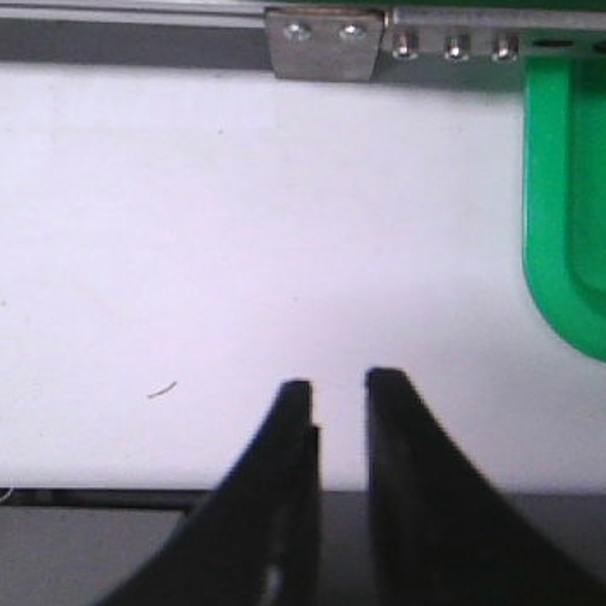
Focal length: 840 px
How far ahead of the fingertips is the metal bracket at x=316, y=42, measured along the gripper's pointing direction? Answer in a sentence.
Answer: The approach-axis offset between the TCP and the metal bracket at x=316, y=42 is 15.3 cm.
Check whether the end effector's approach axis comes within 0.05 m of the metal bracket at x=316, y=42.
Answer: Yes.
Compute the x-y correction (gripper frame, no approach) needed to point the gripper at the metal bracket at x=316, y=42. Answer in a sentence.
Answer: Move the gripper 1.0 cm to the left and 3.0 cm up.
